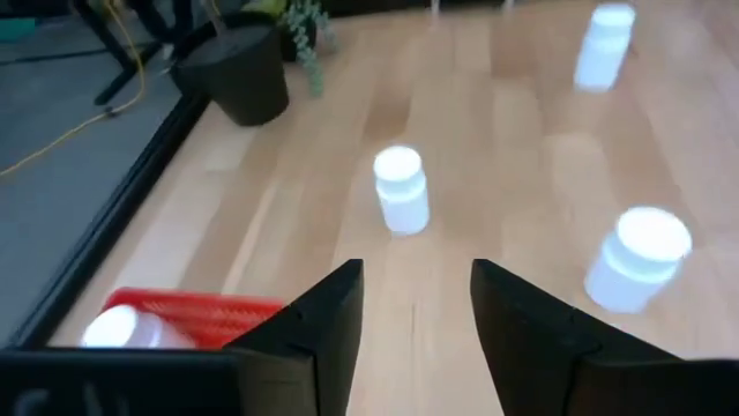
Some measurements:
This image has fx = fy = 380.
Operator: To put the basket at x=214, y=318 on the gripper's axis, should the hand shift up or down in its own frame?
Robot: Shift down.
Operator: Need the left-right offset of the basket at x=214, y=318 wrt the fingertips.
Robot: I'd say 4.7 inches left.
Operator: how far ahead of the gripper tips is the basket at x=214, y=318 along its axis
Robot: Approx. 4.6 inches.
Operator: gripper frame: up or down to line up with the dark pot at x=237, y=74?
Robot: The gripper should go up.
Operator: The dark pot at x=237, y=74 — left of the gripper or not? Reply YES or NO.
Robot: YES
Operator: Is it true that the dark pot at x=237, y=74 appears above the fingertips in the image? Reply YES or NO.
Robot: YES.
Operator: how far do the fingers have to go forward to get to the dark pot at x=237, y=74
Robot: Something like 12.6 inches.
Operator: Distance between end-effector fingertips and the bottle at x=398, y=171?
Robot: I estimate 6.6 inches.
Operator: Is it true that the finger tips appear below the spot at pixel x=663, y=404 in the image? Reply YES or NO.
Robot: NO.
